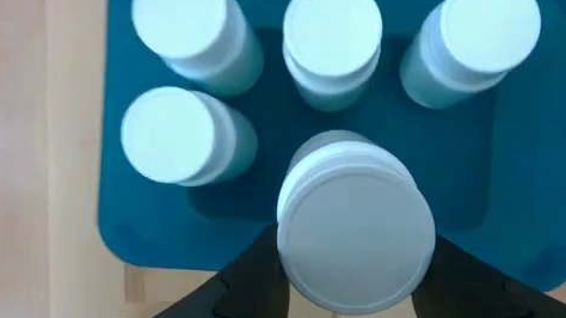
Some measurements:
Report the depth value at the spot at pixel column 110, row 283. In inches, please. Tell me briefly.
Approximately 10 inches.
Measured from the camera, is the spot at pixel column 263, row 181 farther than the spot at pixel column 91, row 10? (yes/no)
No
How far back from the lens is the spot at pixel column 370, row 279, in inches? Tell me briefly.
Approximately 3 inches.
